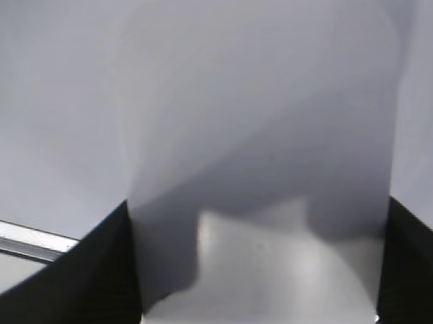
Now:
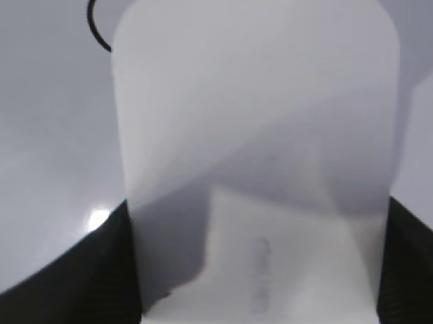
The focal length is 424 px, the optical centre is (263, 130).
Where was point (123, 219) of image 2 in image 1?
on the gripper
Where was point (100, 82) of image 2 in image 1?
out of view
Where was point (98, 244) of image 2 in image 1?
on the gripper
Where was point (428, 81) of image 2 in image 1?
out of view
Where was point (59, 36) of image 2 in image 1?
out of view
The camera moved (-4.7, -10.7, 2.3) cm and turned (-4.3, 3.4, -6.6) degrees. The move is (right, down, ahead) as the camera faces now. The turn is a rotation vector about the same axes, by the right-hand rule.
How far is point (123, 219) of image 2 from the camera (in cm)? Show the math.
Match in image 1: it moves with the camera, so can't triangulate
Depth ≈ 9.9 cm
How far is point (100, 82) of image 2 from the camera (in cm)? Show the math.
Match in image 1: out of view, so can't triangulate
Depth ≈ 16.4 cm
